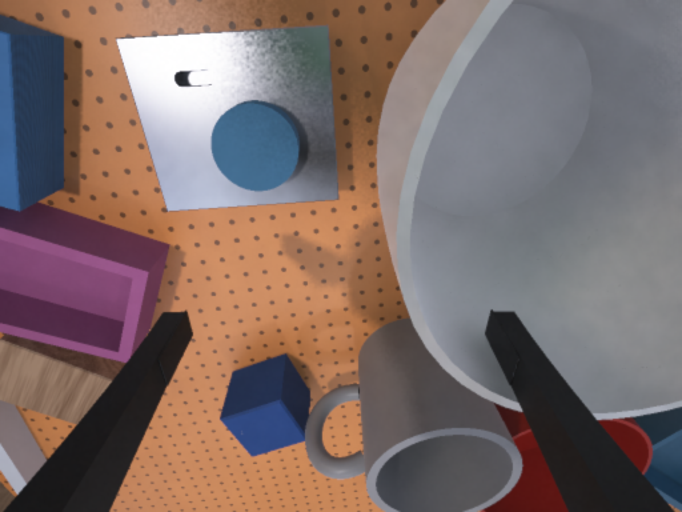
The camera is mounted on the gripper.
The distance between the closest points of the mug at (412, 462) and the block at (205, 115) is 0.09 m.
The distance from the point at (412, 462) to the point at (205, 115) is 0.21 m.
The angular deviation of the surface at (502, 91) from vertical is 90 degrees.
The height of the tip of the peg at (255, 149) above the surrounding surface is 0.01 m.
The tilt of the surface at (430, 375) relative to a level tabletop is 88 degrees.
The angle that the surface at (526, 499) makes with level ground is 89 degrees.
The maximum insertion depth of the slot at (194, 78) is 0.01 m.
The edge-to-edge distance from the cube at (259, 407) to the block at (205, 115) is 0.11 m.
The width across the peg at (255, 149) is 0.03 m.
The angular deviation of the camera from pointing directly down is 29 degrees.
